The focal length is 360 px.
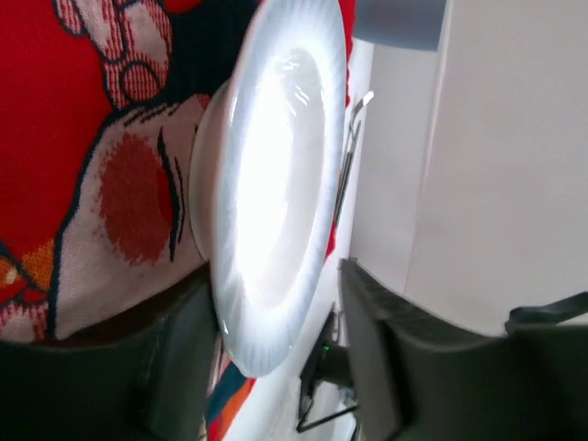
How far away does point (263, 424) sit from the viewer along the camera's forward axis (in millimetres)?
380

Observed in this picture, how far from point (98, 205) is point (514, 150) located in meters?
0.75

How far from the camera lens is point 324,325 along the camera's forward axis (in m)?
0.63

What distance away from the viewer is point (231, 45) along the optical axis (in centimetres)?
17.4

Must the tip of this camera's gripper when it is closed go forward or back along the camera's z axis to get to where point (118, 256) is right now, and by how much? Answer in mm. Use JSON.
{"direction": "back", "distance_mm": 21}

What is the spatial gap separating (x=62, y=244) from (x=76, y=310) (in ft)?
0.08

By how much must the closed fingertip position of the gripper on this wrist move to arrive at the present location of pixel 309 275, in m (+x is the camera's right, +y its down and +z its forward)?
(0.015, 0.020, 0.118)

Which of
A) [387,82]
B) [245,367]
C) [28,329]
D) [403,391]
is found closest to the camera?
[403,391]

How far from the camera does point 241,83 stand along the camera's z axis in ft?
0.34

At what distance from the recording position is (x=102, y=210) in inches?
4.64

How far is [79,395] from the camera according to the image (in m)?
0.05

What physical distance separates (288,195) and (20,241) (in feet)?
0.61

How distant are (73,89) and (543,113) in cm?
75.7

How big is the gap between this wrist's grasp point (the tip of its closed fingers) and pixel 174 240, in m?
0.05

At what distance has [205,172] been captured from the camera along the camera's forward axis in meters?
0.16

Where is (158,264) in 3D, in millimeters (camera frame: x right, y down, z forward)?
(-58, 16, 151)

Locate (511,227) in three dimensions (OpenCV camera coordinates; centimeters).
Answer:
(43.5, 0.3, 72.2)

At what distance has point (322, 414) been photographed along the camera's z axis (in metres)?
0.70

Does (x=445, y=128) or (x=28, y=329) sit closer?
(x=28, y=329)

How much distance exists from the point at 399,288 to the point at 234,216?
79.4 cm

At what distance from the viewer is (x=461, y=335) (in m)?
0.07

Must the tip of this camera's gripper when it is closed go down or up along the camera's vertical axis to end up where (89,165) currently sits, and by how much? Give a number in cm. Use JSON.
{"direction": "up", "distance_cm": 3.5}

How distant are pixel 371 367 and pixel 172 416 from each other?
4.8 centimetres

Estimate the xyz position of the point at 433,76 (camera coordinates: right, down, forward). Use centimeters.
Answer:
(25.8, -28.2, 67.5)

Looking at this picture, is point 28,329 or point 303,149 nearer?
point 28,329

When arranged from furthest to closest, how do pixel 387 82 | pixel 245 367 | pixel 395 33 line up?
1. pixel 387 82
2. pixel 395 33
3. pixel 245 367

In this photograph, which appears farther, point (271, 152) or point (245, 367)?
point (271, 152)
